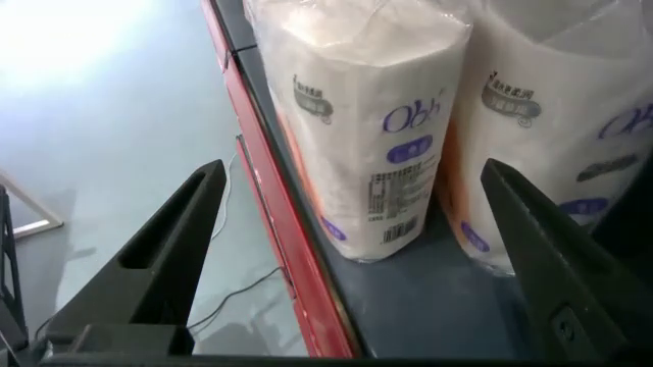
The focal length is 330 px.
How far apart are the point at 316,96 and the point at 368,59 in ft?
0.086

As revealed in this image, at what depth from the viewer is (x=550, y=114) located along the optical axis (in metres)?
0.117

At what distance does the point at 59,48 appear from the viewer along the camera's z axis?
7.036 feet

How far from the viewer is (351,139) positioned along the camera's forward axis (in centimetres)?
13.0

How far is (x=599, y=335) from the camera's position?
6.6 cm

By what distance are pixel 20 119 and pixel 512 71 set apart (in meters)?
2.344

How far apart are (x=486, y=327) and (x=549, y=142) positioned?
128 millimetres

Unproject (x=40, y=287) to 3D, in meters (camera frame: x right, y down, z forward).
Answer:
(-1.021, 0.379, 1.176)

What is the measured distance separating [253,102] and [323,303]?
0.827ft

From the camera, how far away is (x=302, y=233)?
0.241 meters

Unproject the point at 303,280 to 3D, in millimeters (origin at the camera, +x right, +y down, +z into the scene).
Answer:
(-16, 71, 240)

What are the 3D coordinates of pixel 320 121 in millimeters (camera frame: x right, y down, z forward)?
(-2, -24, 133)

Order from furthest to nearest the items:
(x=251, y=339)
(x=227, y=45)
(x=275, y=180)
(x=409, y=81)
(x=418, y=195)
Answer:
(x=251, y=339) → (x=227, y=45) → (x=275, y=180) → (x=418, y=195) → (x=409, y=81)

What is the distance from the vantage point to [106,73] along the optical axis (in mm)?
1956

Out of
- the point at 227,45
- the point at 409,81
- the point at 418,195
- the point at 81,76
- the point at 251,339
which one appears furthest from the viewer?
the point at 81,76

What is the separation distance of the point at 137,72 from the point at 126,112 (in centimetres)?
36.4

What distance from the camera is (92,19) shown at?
2358 millimetres

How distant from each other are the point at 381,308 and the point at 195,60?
84.82 inches

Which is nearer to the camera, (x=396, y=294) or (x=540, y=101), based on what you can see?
(x=540, y=101)

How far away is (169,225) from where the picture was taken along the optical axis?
0.089 meters

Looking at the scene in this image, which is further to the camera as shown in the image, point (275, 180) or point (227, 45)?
point (227, 45)

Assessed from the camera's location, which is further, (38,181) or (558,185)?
(38,181)

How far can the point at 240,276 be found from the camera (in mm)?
1236
